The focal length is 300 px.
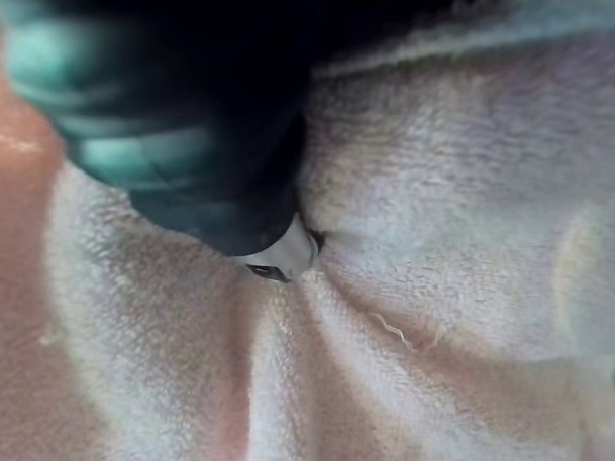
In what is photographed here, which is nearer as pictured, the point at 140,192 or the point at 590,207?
the point at 140,192

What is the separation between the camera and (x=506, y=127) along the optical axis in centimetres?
8.1

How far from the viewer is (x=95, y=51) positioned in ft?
0.14

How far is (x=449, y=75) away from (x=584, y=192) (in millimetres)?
55

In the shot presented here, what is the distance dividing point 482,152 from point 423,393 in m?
0.07

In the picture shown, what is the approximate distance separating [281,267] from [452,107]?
6.1 cm

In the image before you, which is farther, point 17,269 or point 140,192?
point 17,269

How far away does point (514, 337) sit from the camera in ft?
0.33

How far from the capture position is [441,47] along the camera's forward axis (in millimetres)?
80

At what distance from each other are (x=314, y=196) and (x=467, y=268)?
0.05 m

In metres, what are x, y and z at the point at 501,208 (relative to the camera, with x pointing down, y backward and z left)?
(-0.006, -0.089, -0.055)

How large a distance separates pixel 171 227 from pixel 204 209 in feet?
0.04

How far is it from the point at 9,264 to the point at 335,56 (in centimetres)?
10.7

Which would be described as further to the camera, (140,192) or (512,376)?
(512,376)

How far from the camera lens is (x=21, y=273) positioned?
82 millimetres

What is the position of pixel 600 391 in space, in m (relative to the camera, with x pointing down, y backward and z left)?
(0.058, -0.109, -0.106)

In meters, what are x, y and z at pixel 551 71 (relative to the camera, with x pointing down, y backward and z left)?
(-0.038, -0.075, -0.058)

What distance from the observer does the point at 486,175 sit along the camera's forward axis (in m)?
0.09

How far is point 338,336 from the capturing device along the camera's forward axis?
0.10 metres

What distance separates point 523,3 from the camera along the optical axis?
79 mm

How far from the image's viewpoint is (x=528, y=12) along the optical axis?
0.256 ft
